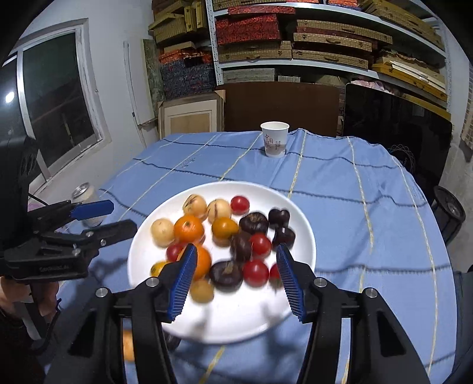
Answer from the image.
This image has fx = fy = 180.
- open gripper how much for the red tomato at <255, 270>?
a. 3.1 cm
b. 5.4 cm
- a
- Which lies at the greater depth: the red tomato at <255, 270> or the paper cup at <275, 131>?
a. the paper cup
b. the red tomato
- a
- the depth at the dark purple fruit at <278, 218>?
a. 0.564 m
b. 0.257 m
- b
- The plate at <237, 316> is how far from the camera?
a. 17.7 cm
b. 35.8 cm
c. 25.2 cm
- a
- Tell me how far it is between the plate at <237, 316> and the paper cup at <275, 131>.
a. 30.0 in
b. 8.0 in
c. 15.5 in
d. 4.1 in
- c
